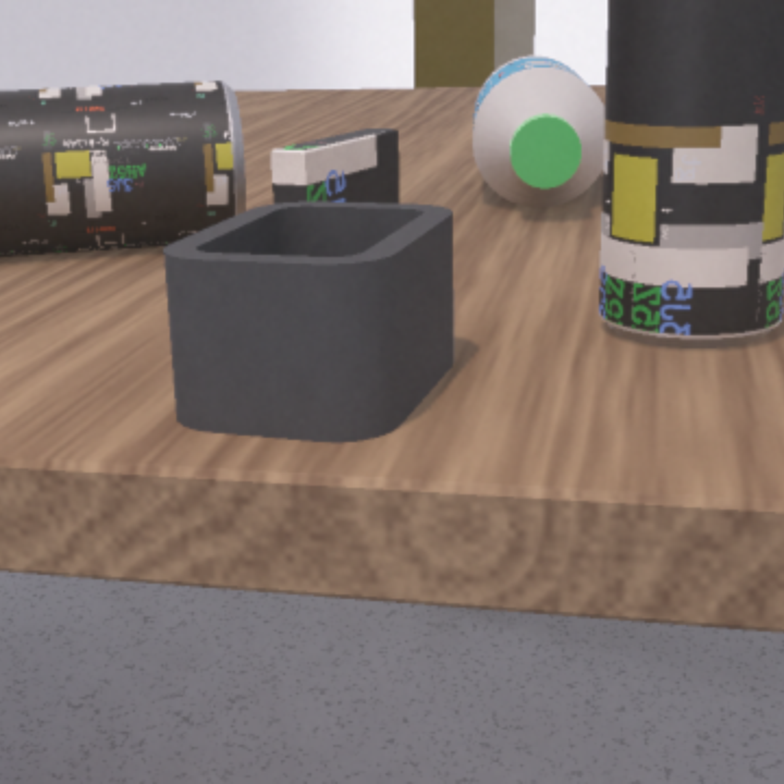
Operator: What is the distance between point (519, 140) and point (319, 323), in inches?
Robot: 11 inches
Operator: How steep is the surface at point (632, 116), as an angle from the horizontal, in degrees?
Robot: 90°
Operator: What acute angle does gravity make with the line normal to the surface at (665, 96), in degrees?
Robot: 90°
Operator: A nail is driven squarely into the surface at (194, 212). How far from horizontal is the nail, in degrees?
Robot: 29°
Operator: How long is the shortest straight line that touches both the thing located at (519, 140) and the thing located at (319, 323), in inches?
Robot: 8 inches
